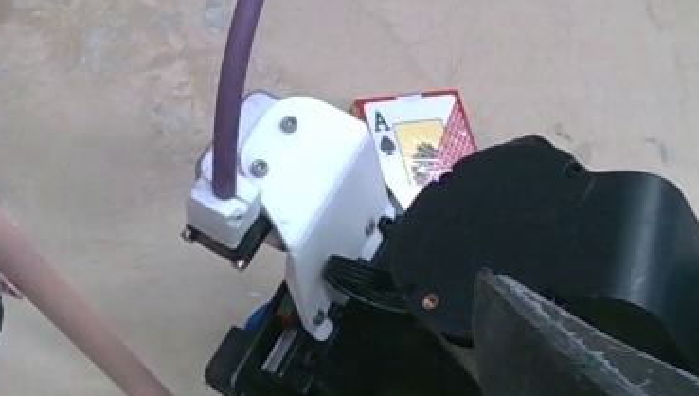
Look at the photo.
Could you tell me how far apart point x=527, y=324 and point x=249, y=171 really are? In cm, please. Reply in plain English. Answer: In the real scene, point x=527, y=324 and point x=249, y=171 are separated by 15.1 cm, point to point.
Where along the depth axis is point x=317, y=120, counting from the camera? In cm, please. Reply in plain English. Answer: Relative to the camera, point x=317, y=120 sits at a depth of 27.0 cm.
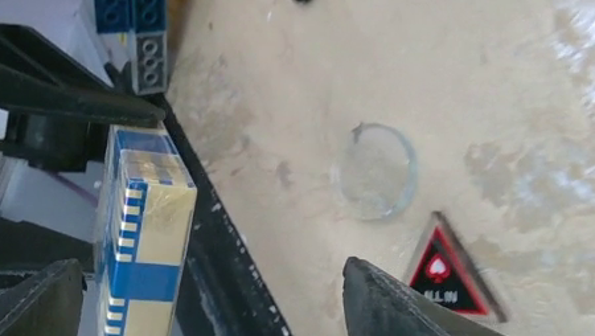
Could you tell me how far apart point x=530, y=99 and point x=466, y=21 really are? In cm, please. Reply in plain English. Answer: In the real scene, point x=530, y=99 and point x=466, y=21 are separated by 6.4 cm, point to point.
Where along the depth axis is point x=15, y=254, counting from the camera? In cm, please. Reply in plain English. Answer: Relative to the camera, point x=15, y=254 sits at a depth of 22.5 cm.
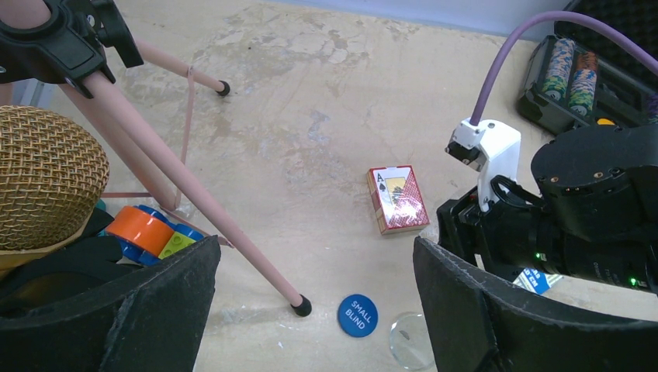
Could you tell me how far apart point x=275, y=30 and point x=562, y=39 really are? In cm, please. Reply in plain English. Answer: In the real scene, point x=275, y=30 and point x=562, y=39 are separated by 55.1 cm, point to point.
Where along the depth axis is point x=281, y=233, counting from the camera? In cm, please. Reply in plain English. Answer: Relative to the camera, point x=281, y=233 sits at a depth of 41.9 cm.
